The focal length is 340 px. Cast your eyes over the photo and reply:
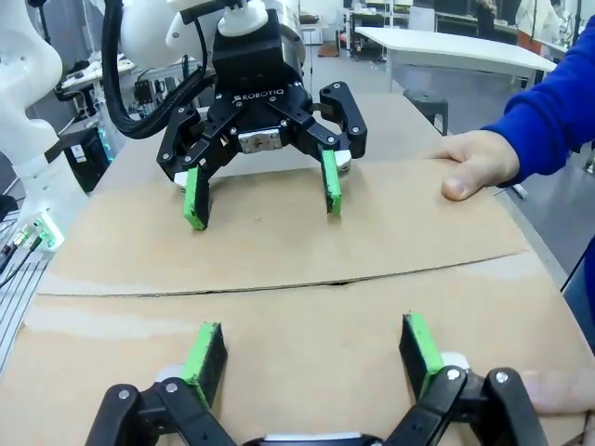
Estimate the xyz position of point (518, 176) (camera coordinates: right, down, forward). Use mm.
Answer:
(198, -50, 254)

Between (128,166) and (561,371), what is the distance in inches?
23.99

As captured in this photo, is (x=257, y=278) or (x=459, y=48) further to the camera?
(x=459, y=48)

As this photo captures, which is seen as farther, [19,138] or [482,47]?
[482,47]

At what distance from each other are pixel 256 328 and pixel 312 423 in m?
0.05

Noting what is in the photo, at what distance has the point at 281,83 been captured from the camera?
238 mm

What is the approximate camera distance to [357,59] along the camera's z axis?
4.06 metres

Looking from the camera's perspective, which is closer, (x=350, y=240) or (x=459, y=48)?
(x=350, y=240)

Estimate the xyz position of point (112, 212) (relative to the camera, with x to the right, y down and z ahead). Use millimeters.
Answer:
(-143, -15, 229)

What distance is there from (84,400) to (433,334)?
0.540ft

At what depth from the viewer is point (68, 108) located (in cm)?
306.8

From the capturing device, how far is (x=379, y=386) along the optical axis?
123mm

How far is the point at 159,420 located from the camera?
0.09 metres

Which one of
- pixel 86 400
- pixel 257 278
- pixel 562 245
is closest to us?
pixel 86 400

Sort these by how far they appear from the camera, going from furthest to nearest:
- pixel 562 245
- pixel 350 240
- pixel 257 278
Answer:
pixel 562 245, pixel 350 240, pixel 257 278

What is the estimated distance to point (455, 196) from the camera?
8.97 inches

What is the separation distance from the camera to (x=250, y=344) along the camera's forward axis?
14.4 centimetres

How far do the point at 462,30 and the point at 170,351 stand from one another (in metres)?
6.52

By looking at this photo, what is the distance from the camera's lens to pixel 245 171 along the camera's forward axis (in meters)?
0.47

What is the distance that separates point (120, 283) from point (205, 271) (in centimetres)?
5.2

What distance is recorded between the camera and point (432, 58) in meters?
1.23

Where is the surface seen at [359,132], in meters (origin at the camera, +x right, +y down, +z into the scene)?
(0.041, -0.067, 0.216)

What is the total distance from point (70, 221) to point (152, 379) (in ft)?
1.94
